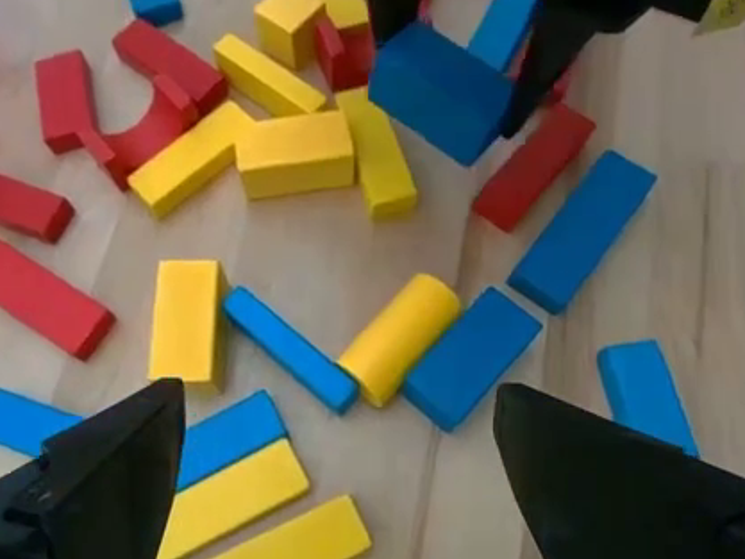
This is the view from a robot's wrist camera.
- Right or left: which way to slide the gripper toward the blue block at pixel <561, 258>? Format: JSON
- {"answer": "right"}
- Work out how far the yellow block at pixel <320, 540> is from the camera's viewpoint. Give it in cm. Roughly is fine. Format: JSON
- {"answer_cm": 25}
- Looking through the wrist camera, do I go up or down to face the yellow block at pixel <320, 540> head-on? Format: JSON
- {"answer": "down"}
